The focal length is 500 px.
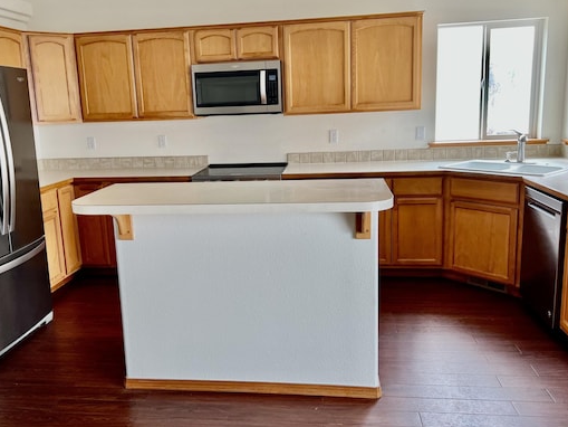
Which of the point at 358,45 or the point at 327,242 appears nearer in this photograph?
the point at 327,242

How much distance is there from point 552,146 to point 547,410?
8.49 ft

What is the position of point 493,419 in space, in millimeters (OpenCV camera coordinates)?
(911, 895, 2224)

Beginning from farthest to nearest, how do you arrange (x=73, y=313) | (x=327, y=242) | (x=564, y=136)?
(x=564, y=136) > (x=73, y=313) > (x=327, y=242)

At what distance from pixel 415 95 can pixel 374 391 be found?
7.80ft

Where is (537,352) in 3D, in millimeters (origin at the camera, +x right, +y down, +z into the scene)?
(1388, 762, 2811)

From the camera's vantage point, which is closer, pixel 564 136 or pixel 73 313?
pixel 73 313

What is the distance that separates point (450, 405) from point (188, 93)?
9.65 feet

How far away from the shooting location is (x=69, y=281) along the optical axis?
4107 millimetres

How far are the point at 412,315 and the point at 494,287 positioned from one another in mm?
799

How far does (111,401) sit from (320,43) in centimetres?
289

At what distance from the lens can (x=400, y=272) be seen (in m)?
4.06

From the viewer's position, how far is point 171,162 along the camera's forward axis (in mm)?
4484

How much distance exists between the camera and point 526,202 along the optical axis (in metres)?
3.32

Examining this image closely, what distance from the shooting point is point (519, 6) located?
3992mm

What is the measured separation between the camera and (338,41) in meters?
3.84

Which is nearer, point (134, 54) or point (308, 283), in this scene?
point (308, 283)

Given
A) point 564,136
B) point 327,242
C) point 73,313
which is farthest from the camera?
point 564,136

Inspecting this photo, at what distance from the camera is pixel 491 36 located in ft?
13.6

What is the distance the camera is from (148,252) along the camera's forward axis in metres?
2.39

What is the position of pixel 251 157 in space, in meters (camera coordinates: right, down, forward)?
(-0.29, -0.50, 4.44)

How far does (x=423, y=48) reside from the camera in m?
4.14

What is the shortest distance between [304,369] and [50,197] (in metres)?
2.38
